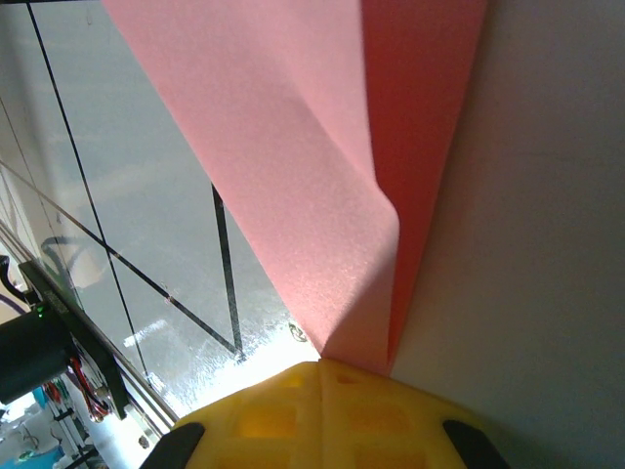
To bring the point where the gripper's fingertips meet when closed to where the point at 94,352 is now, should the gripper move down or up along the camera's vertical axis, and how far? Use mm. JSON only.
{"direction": "down", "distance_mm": 51}

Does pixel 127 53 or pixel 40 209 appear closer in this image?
pixel 127 53

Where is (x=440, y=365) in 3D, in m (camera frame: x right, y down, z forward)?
(0.023, 0.022, 0.068)

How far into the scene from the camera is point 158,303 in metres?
0.161

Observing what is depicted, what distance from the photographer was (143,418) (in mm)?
293

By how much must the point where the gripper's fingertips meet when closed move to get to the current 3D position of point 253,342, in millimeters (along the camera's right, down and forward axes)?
(-20, -4, 22)

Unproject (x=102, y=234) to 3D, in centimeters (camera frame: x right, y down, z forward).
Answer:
(-9.8, -0.2, 17.9)

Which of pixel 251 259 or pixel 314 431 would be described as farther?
pixel 251 259

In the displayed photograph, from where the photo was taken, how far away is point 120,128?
0.120 meters

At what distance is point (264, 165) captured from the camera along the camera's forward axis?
0.077m

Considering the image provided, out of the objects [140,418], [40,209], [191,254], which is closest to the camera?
[191,254]

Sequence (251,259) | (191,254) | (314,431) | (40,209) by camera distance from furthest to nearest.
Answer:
(40,209)
(191,254)
(251,259)
(314,431)

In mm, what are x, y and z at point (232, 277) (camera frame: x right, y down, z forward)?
(-22, 11, 108)

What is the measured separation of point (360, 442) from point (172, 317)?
0.383 ft

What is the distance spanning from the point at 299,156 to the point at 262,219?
0.068 feet

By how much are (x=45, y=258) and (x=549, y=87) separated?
377 mm

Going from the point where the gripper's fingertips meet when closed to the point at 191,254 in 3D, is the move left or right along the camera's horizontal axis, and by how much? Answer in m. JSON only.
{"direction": "left", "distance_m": 0.040}

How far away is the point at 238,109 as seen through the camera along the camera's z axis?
7.6 centimetres

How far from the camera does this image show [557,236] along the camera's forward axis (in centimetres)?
4.7

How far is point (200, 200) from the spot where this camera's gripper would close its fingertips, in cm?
5.6

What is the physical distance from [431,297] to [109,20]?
0.104 meters

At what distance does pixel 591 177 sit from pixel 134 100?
108 millimetres

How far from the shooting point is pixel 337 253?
0.236 ft

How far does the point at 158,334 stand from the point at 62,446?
1283 mm

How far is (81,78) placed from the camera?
12.6 cm

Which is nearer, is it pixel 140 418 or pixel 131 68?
pixel 131 68

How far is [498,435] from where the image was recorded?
65 mm
